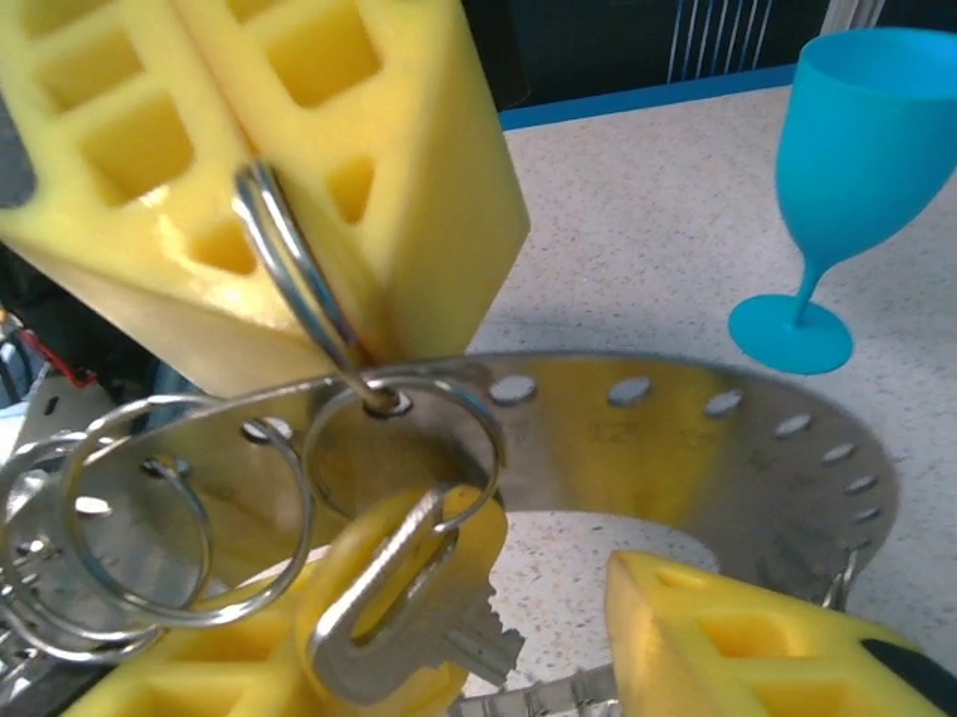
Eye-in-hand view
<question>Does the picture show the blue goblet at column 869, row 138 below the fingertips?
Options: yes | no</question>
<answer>no</answer>
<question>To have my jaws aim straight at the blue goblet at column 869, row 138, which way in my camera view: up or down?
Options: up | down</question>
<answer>up</answer>
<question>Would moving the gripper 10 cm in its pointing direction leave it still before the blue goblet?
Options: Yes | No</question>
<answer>Yes</answer>
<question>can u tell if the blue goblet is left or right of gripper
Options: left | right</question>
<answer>right</answer>
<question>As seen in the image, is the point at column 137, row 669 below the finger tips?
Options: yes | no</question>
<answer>yes</answer>
